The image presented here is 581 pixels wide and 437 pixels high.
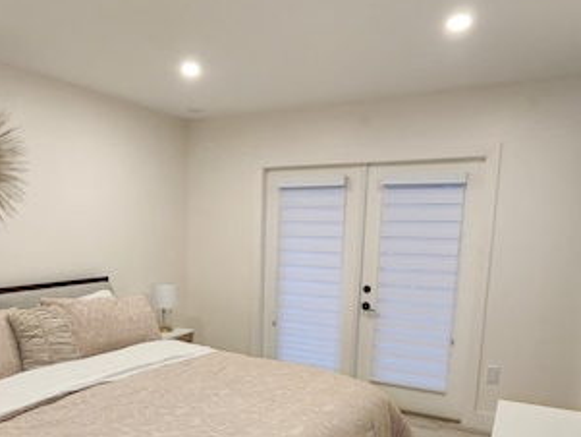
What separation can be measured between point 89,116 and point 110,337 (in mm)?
1652

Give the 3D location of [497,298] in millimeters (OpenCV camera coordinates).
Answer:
(1413, 588, 3653)

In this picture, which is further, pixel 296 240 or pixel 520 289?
pixel 296 240

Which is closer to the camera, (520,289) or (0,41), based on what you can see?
(0,41)

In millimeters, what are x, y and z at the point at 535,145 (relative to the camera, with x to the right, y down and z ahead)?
(1560, -419, 3626)

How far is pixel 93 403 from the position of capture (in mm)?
2070

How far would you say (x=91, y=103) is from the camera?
373 centimetres

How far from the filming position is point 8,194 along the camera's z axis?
3.06 m

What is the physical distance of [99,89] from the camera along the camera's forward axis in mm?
3725

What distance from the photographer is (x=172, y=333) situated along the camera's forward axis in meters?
3.85

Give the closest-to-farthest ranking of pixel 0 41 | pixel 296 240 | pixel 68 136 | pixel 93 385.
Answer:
pixel 93 385
pixel 0 41
pixel 68 136
pixel 296 240

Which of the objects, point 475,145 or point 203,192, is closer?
point 475,145

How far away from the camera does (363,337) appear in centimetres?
405

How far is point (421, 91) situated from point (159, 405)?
283 centimetres

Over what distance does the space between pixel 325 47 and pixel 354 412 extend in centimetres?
191

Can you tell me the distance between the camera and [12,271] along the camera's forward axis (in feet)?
10.1

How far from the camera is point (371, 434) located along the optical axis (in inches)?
91.0

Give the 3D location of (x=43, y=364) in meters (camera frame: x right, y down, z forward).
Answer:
(-1.32, 0.77, 2.50)

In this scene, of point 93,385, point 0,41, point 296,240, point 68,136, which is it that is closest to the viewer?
point 93,385

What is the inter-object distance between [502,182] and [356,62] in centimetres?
133

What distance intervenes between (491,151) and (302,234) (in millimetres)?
1492

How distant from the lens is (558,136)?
3.57 meters

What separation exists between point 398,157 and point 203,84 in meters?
1.49
